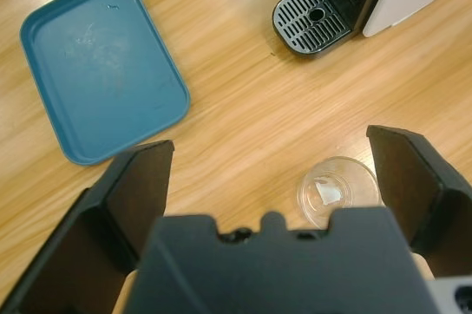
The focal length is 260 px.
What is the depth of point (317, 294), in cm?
4.3
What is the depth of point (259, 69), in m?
0.34
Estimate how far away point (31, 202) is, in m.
0.32
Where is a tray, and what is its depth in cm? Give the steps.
Pixel: (112, 89)
Opposite edges: (42, 98), (159, 38)
Span in pixels = √((159 − 42)² + (98 − 38)²) = 131 px
Physical span ≈ 17.0 cm
Distance from the camera = focal length × physical span ÷ span in pixels = 260 × 17.0 ÷ 131 = 33.7 cm
